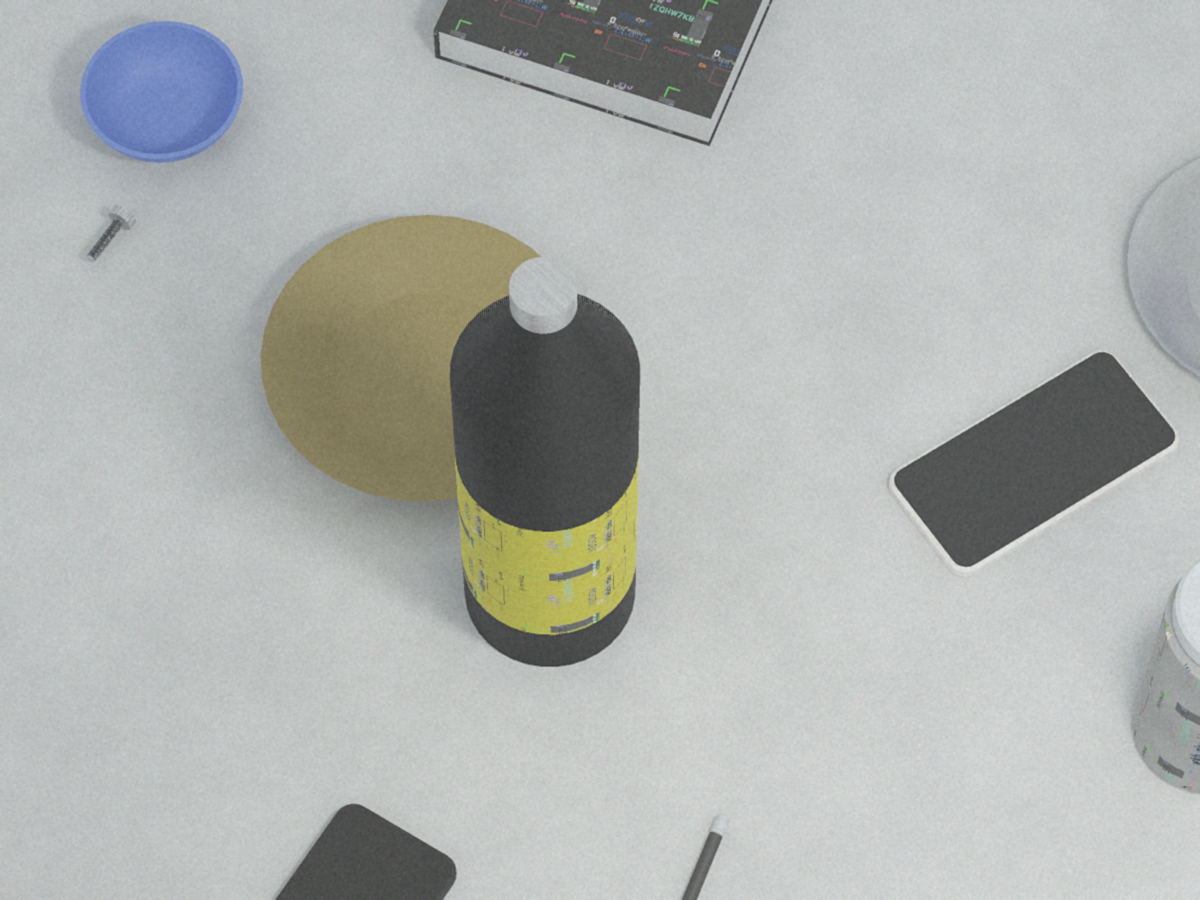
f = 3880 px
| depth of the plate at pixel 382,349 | 2.05 m |
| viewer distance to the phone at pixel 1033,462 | 2.02 m |
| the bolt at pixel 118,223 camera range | 2.08 m |
